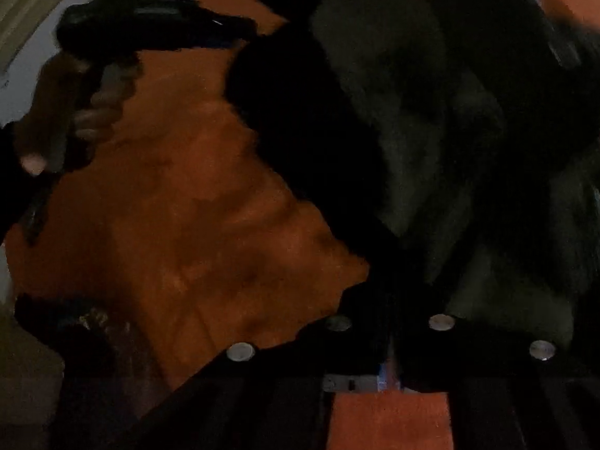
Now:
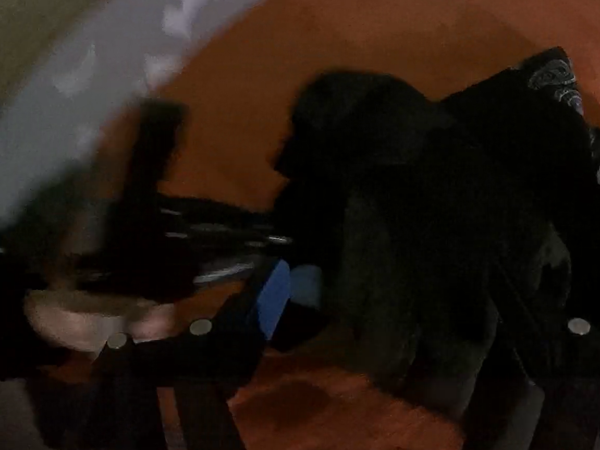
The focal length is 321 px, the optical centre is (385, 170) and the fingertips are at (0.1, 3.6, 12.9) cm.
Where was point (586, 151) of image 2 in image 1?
[543, 33]
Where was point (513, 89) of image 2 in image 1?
out of view
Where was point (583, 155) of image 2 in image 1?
[534, 35]
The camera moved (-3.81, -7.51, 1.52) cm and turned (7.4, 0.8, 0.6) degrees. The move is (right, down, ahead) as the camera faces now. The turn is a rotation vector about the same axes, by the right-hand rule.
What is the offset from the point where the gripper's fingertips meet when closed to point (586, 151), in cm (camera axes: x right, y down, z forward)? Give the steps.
In image 1: (543, 33)
Lens distortion: too large to triangulate
Depth by eye ≈ 24.9 cm
Right of the camera ≈ 18.2 cm
Down from the camera ≈ -1.7 cm
Offset = (right, down, depth) - fingertips = (18.2, -1.7, 24.9) - (0.1, 3.6, 12.9) = (18.1, -5.3, 12.0) cm
Would closing now pinch that exact spot? no
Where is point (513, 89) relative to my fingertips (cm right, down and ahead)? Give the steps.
In image 1: out of view, so can't triangulate
Depth by eye ≈ 31.5 cm
Right of the camera ≈ 13.6 cm
Down from the camera ≈ -8.6 cm
Offset = (right, down, depth) - fingertips = (13.6, -8.6, 31.5) - (0.1, 3.6, 12.9) = (13.5, -12.2, 18.6) cm
Would closing now pinch that exact spot? no
